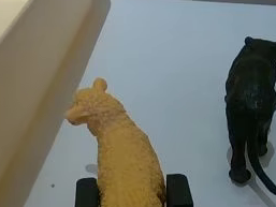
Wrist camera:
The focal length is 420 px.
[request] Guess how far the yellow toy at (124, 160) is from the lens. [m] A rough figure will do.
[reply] 0.17m
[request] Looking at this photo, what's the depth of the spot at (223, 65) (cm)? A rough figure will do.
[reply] 31cm
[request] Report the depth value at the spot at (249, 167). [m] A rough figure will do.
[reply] 0.24m
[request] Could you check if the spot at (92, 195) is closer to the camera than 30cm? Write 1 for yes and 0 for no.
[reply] 1
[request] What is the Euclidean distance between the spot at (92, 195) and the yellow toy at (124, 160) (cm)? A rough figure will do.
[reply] 2cm
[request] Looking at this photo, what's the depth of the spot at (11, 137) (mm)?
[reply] 223mm
